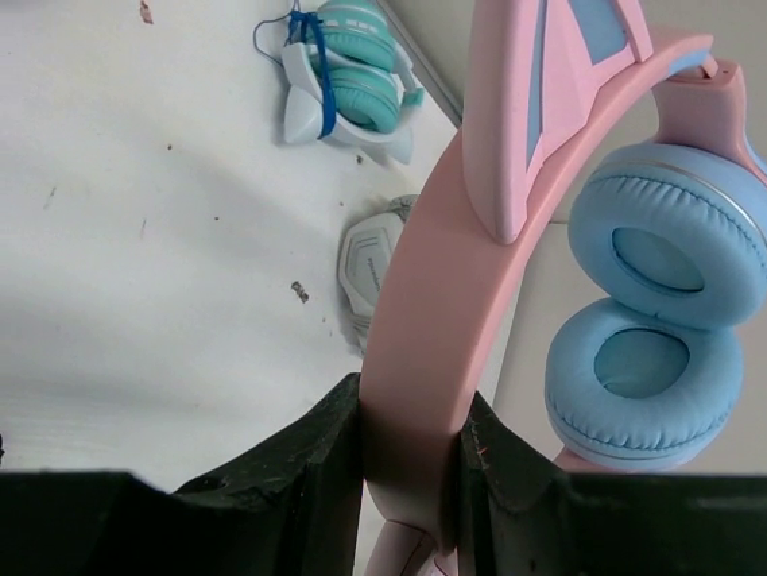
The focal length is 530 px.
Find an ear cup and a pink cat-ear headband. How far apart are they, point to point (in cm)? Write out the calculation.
Ear cup: at (642, 390), depth ≈ 22.7 cm
Pink cat-ear headband: at (678, 219), depth ≈ 18.3 cm
Difference across the image ≈ 6.5 cm
Depth difference = 22.7 − 18.3 = 4.4 cm
Total distance = √(difference across the image² + depth difference²) = √(6.5² + 4.4²) = 7.8 cm
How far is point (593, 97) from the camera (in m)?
0.11
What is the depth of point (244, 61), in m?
0.46
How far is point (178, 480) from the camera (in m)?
0.46
